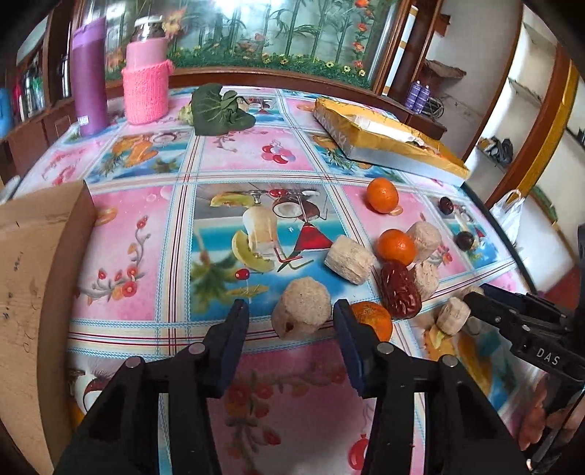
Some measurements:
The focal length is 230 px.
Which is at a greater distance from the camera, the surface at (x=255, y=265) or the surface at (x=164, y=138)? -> surface at (x=164, y=138)
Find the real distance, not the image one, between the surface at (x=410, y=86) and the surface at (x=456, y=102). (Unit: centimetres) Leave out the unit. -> 39.9
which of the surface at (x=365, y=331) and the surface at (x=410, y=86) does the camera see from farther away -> surface at (x=410, y=86)
